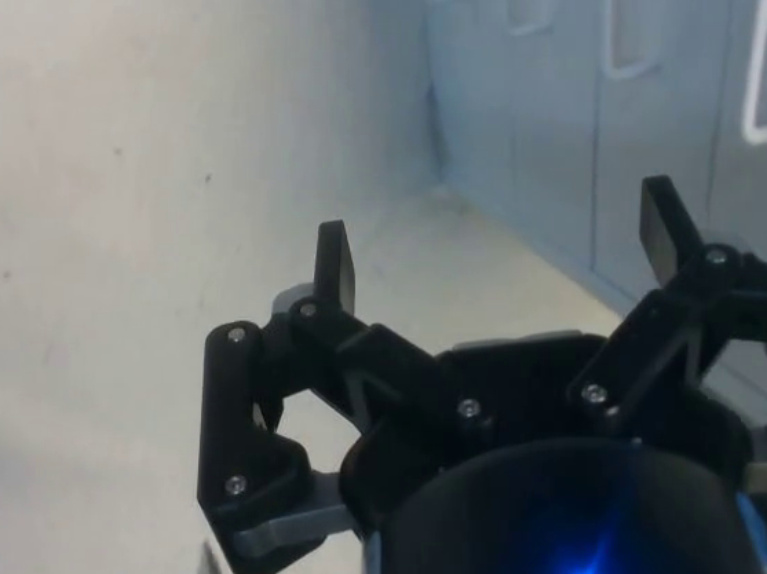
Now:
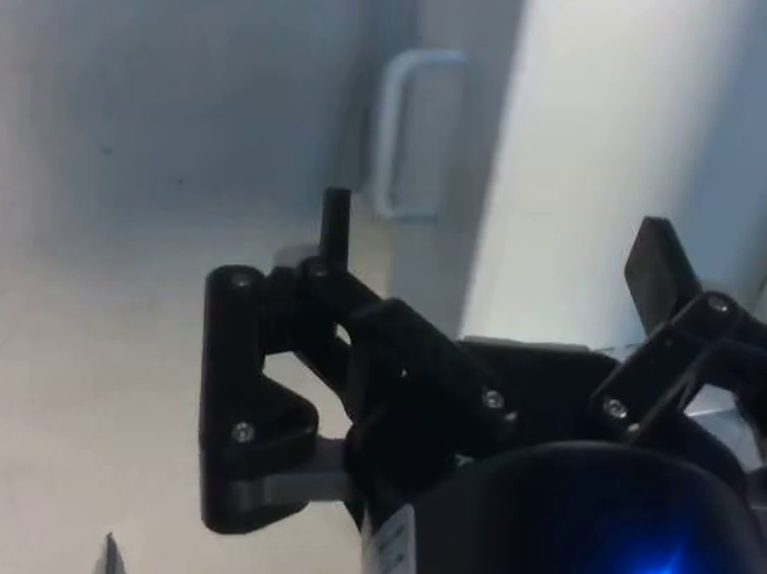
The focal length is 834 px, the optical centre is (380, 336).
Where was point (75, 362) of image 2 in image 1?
[129, 370]
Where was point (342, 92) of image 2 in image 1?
[380, 72]
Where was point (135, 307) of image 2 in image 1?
[183, 314]
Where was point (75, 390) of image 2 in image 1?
[135, 398]
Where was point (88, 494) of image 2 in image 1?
[174, 502]
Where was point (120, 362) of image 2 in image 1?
[179, 370]
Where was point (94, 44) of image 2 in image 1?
[77, 51]
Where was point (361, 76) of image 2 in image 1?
[402, 52]
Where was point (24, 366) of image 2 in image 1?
[75, 375]
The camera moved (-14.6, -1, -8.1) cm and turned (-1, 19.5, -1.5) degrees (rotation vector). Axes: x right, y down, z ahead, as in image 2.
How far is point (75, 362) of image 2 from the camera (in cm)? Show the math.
Match in image 1: (129, 370)
Lens distortion: small
Corrected for the turn = (129, 370) rotated by (1, -19.5, 1.5) degrees = (-232, 348)
Disparity in x = -232 - 75 = -307 px
Pixels from centre = -232 - 380 = -612 px
Depth = (focal length * move right - pixels from centre * move ahead) / disparity = (834 * (-14.6) - (-612) * (-8.1)) / (-307) = (-12176.4 - 4957.2) / (-307) = -17133.6 / (-307) = 55.8 cm
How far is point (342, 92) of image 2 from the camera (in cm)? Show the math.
Match in image 1: (380, 72)
Lens distortion: small
Corrected for the turn = (380, 72) rotated by (1, -19.5, 1.5) degrees = (92, 36)
Disparity in x = 92 - 342 = -250 px
Pixels from centre = 92 - 380 = -288 px
Depth = (focal length * move right - pixels from centre * move ahead) / disparity = (834 * (-14.6) - (-288) * (-8.1)) / (-250) = (-12176.4 - 2332.8) / (-250) = -14509.2 / (-250) = 58.0 cm
